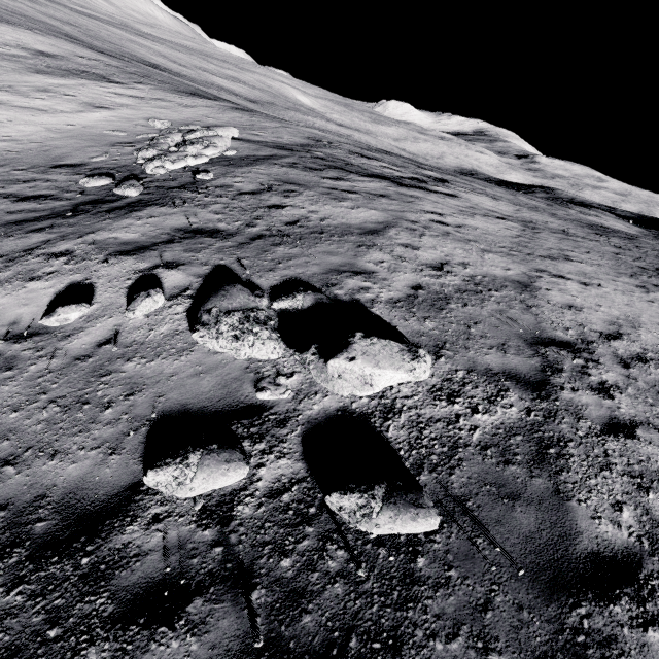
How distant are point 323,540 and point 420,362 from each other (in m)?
2.52

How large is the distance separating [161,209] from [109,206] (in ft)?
5.50

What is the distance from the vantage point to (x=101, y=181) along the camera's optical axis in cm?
1020

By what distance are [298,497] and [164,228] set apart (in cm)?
752

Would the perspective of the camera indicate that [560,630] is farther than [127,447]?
No

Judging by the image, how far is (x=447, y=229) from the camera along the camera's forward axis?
35.0 ft

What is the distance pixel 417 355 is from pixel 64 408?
16.4ft

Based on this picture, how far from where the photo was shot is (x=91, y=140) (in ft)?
46.2

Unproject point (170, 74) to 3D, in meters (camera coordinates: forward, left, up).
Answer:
(50.78, 24.52, 39.28)

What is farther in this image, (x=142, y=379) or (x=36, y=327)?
(x=36, y=327)

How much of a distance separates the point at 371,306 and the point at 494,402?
2.70m

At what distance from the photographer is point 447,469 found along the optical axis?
3.97 metres

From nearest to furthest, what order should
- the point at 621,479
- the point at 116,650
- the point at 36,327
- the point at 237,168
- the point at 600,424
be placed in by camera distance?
the point at 116,650 < the point at 621,479 < the point at 600,424 < the point at 36,327 < the point at 237,168

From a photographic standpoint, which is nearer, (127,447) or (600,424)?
(127,447)

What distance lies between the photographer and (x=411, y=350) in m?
4.85

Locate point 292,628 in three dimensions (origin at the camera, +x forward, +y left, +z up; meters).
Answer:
(2.75, 0.31, -2.50)

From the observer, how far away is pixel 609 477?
157 inches

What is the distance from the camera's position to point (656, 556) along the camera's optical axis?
3.33 m

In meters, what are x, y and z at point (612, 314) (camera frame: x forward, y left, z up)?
(8.16, -7.00, 0.37)

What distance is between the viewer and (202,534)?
3.35m

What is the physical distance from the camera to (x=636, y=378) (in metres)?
5.99

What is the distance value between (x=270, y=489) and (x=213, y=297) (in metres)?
3.46

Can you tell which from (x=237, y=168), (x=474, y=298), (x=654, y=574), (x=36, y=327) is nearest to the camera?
(x=654, y=574)
